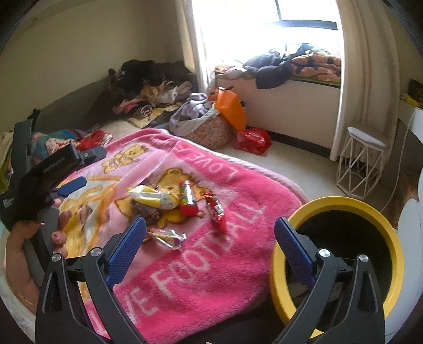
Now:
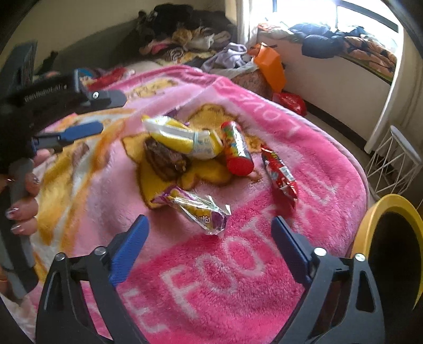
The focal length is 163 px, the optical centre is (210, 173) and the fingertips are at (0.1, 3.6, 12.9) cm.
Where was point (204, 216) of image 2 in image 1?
[169, 240]
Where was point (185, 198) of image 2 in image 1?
[158, 232]
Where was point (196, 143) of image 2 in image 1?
[162, 200]
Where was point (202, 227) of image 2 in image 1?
[169, 247]
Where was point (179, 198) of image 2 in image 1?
[155, 233]
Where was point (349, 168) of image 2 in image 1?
[279, 191]
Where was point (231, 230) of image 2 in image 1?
[187, 247]
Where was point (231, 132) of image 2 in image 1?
[183, 189]
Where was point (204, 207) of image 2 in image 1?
[169, 236]
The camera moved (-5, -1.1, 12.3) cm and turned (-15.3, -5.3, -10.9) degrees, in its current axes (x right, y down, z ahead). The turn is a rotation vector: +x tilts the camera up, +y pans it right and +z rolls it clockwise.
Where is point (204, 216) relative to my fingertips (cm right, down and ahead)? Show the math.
In image 1: (169, 240)
Lens distortion: too large to triangulate
Estimated depth ≈ 14.3 cm
Right of the camera = (x - centre x) × depth / focal length = (204 - 210) × 14.3 / 163 = -0.5 cm
Down from the camera = (y - centre y) × depth / focal length = (216 - 173) × 14.3 / 163 = 3.8 cm
Offset = (right, down, depth) - fingertips = (-0.5, 3.8, 14.3) - (0.1, 3.6, 12.9) = (-0.6, 0.2, 1.4) cm
Is that point where the fingertips would close? maybe
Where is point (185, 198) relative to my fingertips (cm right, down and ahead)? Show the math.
In image 1: (158, 232)
Lens distortion: too large to triangulate
Estimated depth ≈ 14.8 cm
Right of the camera = (x - centre x) × depth / focal length = (185 - 210) × 14.8 / 163 = -2.3 cm
Down from the camera = (y - centre y) × depth / focal length = (198 - 173) × 14.8 / 163 = 2.3 cm
Offset = (right, down, depth) - fingertips = (-2.3, 2.3, 14.8) - (0.1, 3.6, 12.9) = (-2.4, -1.3, 1.9) cm
Is that point where the fingertips would close? no
